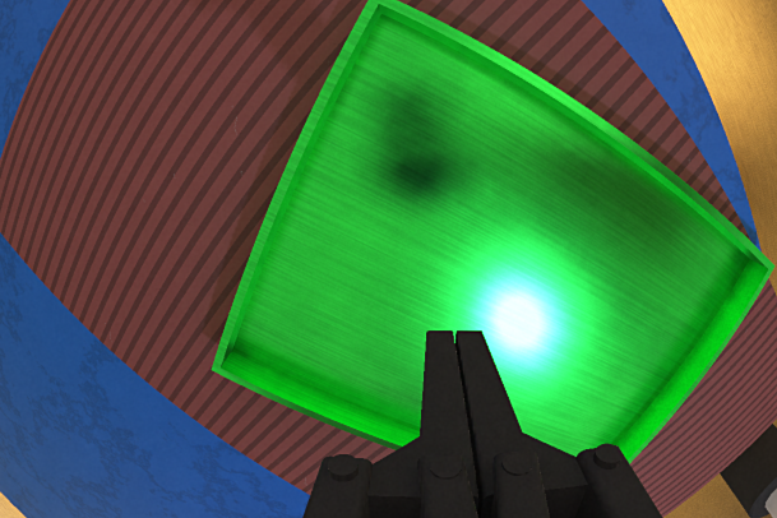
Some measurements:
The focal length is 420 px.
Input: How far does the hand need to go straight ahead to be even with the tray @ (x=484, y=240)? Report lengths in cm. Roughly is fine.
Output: 11 centimeters
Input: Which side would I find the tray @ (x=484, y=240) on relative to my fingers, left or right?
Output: Right
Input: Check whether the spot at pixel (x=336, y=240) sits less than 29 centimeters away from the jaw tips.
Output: Yes
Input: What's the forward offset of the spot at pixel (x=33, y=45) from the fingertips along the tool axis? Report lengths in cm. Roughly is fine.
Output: 11 centimeters
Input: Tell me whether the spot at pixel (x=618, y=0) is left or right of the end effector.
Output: Right
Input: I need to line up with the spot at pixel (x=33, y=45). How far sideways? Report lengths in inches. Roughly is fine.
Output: 10 inches to the left
